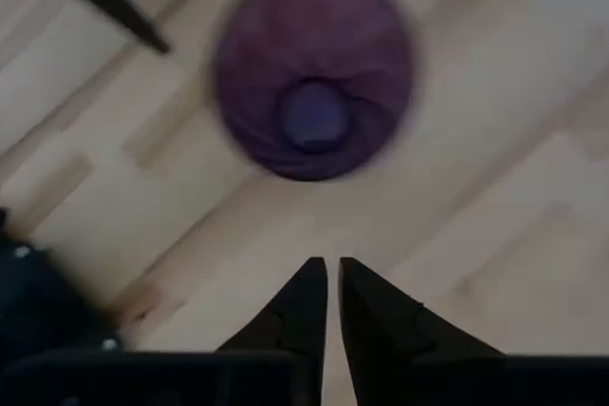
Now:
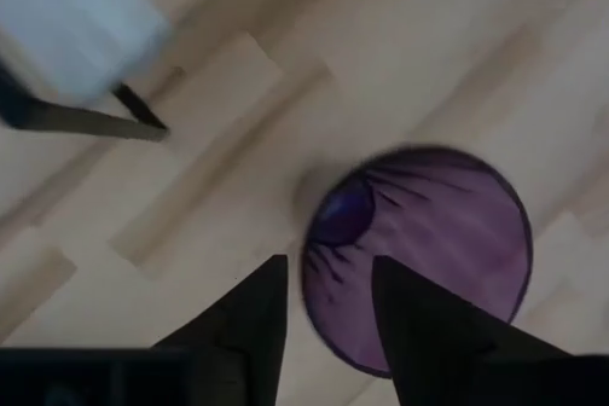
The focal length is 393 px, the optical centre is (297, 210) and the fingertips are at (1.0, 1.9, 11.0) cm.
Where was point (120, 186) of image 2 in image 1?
[133, 97]
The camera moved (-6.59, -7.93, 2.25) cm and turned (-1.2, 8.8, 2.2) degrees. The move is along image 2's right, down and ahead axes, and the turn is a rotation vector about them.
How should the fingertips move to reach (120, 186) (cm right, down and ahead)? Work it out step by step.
Match in image 1: (133, 97)
Lens distortion: small
Corrected for the turn = (133, 97) rotated by (1.2, -8.8, -2.2) degrees = (50, 86)
Parallax in y = 86 - 186 = -100 px
Pixels from centre = 86 - 210 = -124 px
Depth = (focal length * move down - pixels from centre * move ahead) / parallax = (393 * (-7.93) - (-124) * 2.25) / (-100) = (-3116.49 - (-279)) / (-100) = -2837.49 / (-100) = 28.4 cm
Right of the camera = (x - centre x) * depth / focal length = (120 - 297) * 28.4 / 393 = -12.8 cm
Down from the camera = (y - centre y) * depth / focal length = (186 - 210) * 28.4 / 393 = -1.7 cm
Offset = (right, down, depth) - fingertips = (-12.8, -1.7, 28.4) - (1.0, 1.9, 11.0) = (-13.8, -3.6, 17.4) cm
Would closing now pinch that exact spot? no
